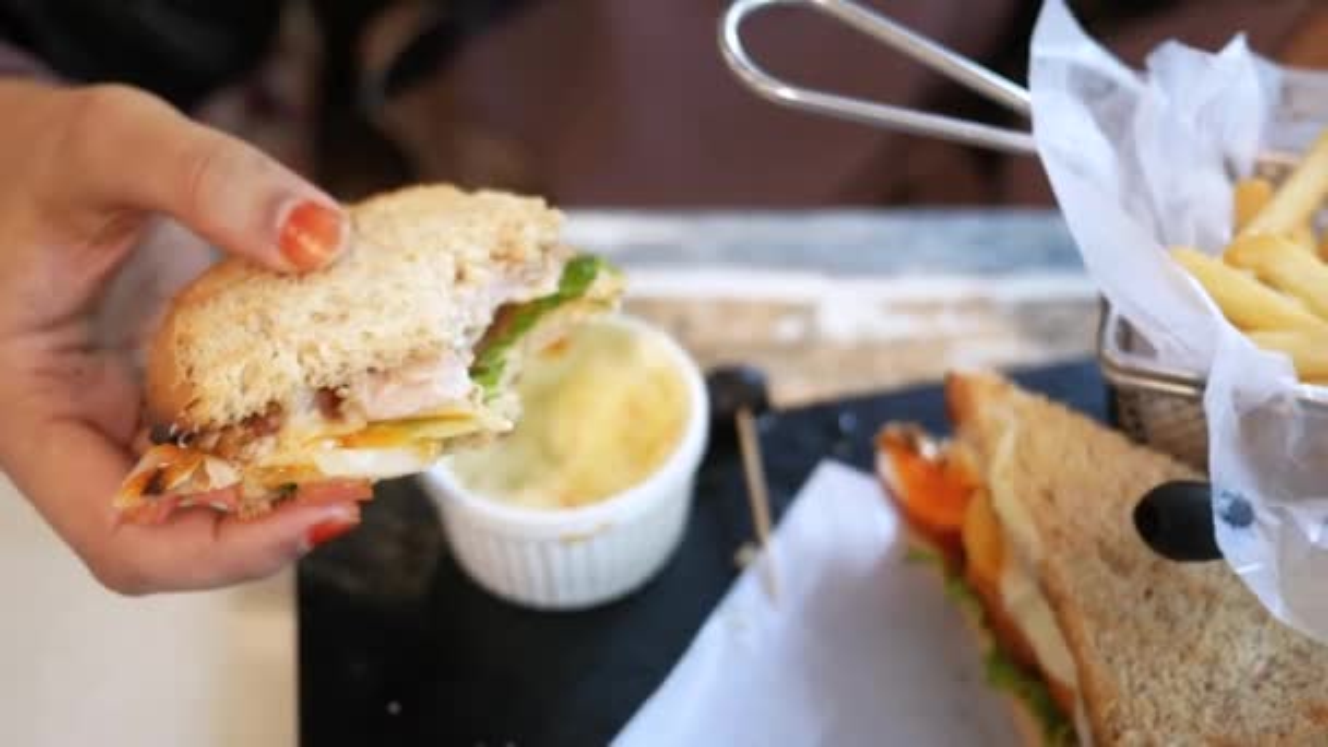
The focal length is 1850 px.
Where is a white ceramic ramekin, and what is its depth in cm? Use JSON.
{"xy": [584, 531], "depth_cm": 47.5}
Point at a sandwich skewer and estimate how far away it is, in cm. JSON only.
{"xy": [743, 413], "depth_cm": 53.3}
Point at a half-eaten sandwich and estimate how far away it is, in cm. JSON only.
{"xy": [359, 352], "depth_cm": 41.1}
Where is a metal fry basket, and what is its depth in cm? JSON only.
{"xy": [1152, 394], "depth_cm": 45.0}
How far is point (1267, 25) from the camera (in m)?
0.60
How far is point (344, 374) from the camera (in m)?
0.41
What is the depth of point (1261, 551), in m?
0.41
